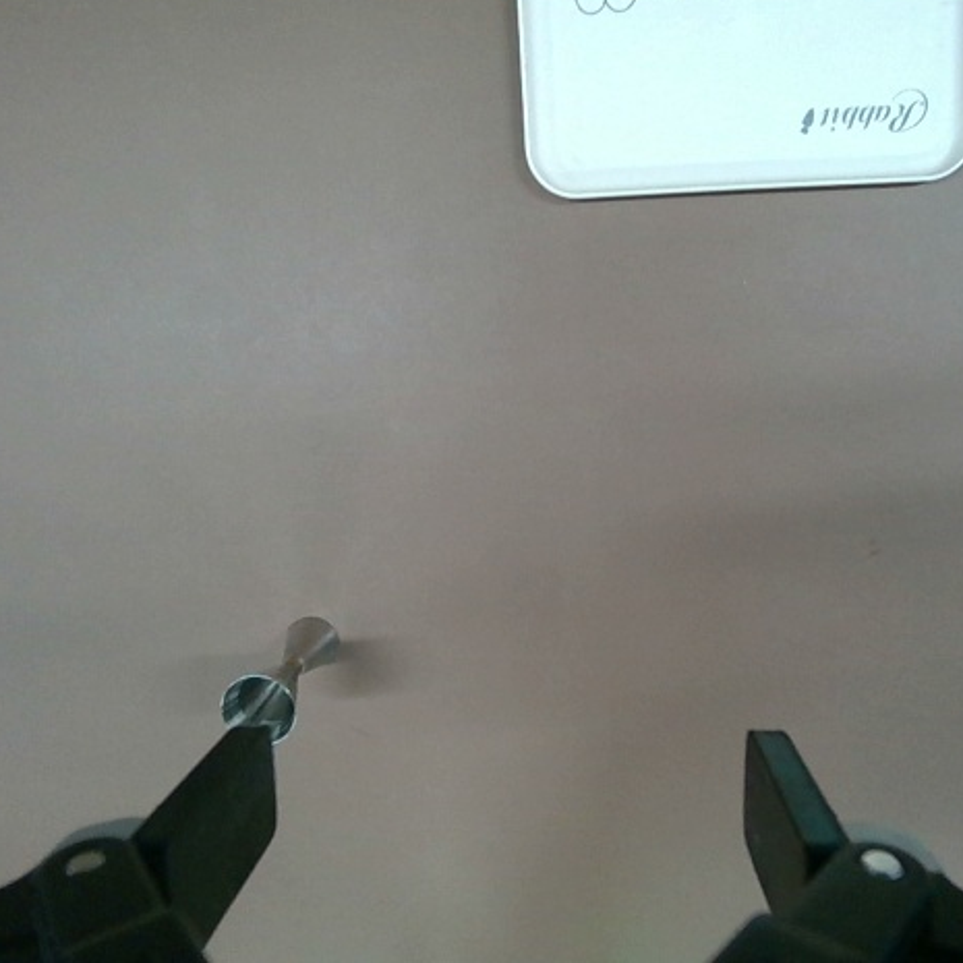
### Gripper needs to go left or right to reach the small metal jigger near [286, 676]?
Left

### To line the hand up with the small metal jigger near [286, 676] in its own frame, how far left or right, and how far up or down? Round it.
Left by 17 centimetres and down by 11 centimetres

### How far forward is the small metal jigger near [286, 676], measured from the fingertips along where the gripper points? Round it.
37 centimetres

